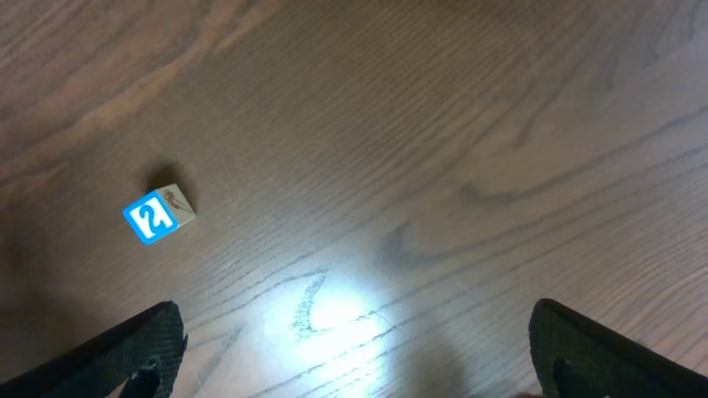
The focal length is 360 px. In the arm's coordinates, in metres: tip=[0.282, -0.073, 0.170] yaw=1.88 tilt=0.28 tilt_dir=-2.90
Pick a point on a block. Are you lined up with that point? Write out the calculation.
Block: pixel (160, 211)
Spot straight below the gripper: (347, 207)
Gap right in the picture: about -0.128 m
Gap up in the picture: about 0.003 m
Picture right, in the arm's axes = (cos(yaw), sin(yaw)) = (cos(1.88), sin(1.88)) = (-0.304, 0.953)
Picture up, in the arm's axes = (-sin(yaw), cos(yaw)) = (-0.953, -0.304)
Move = gap right * picture right + gap up * picture up = -0.128 * (-0.304, 0.953) + 0.003 * (-0.953, -0.304) = (0.036, -0.123) m
Goal = tip + move = (0.282, -0.073) + (0.036, -0.123) = (0.318, -0.196) m
Length of the move = sqrt(0.036^2 + (-0.123)^2) = 0.128 m
Lined up (within 0.02 m)? 0.128 >= 0.02, so no
